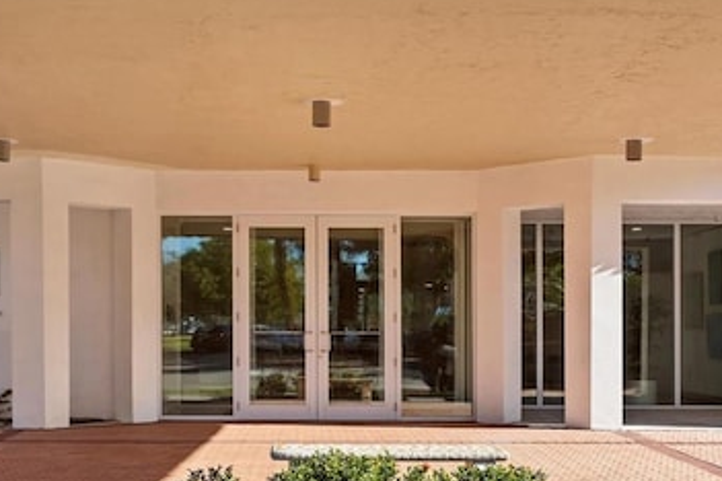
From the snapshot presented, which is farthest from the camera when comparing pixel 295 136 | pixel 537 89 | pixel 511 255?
pixel 511 255

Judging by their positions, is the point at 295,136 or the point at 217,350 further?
the point at 217,350

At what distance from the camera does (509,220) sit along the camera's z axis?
14.1 metres

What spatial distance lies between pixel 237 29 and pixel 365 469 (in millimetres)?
3382

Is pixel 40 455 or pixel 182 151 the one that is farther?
pixel 182 151

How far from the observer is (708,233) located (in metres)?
16.2

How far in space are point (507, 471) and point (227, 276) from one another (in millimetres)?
8548

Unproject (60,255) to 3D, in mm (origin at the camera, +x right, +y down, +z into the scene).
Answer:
(-4010, 207, 13097)

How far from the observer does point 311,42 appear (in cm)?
780

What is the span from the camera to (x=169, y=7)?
6875 millimetres

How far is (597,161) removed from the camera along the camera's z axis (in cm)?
1317

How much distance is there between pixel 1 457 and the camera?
1055 centimetres

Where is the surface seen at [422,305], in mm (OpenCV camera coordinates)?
(905, 958, 14542)

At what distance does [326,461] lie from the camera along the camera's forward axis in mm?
6357

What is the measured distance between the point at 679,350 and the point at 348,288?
226 inches

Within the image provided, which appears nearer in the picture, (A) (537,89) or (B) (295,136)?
(A) (537,89)

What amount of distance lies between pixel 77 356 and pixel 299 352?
322 cm

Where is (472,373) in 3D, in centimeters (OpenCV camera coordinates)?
(163, 195, 1444)

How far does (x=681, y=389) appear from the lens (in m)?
16.1

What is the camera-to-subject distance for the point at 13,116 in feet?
34.6

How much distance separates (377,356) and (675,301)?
520cm

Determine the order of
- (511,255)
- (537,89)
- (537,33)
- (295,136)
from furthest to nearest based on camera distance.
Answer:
(511,255), (295,136), (537,89), (537,33)

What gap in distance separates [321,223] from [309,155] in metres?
1.65
